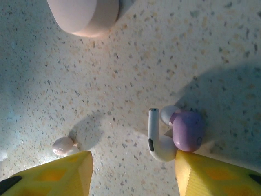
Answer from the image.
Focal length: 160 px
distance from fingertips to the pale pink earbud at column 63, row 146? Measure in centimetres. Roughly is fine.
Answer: approx. 8 cm
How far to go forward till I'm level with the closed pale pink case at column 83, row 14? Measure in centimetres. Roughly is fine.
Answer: approx. 3 cm
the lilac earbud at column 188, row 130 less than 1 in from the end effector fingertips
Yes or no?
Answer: no
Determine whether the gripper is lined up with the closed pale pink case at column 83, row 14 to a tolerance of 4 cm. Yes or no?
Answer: no
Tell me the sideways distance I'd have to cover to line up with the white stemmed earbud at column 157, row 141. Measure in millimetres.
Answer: right: 13 mm
